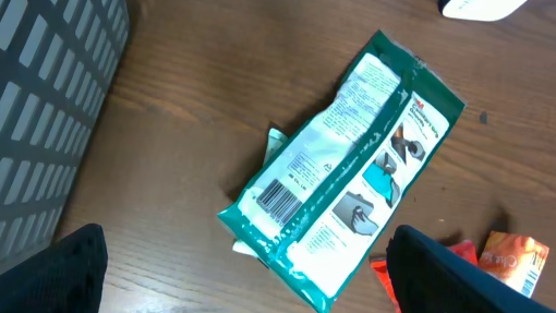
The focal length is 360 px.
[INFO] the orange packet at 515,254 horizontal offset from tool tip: 26.9 cm to the right.
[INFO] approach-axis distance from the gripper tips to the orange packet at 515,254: 18.3 cm.
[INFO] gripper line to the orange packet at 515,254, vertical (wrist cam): 20.1 cm down.
